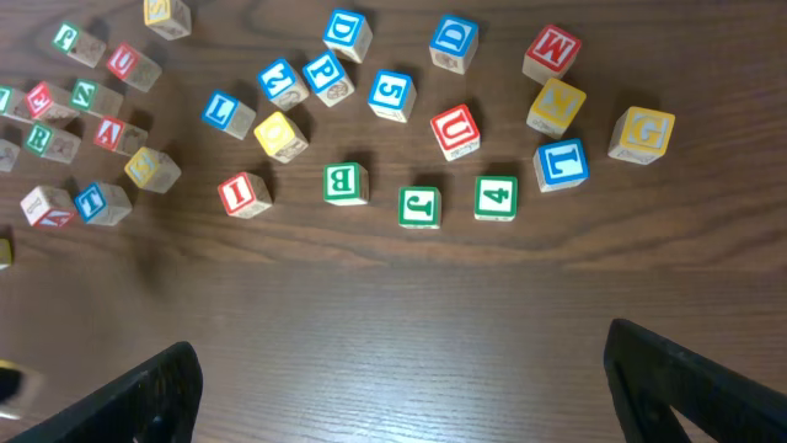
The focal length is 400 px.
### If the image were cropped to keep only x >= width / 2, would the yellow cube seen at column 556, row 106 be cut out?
no

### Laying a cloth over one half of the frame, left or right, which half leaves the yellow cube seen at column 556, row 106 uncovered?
left

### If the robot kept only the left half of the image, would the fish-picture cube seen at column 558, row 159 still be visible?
no

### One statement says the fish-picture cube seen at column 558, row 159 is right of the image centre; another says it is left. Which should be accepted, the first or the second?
the first

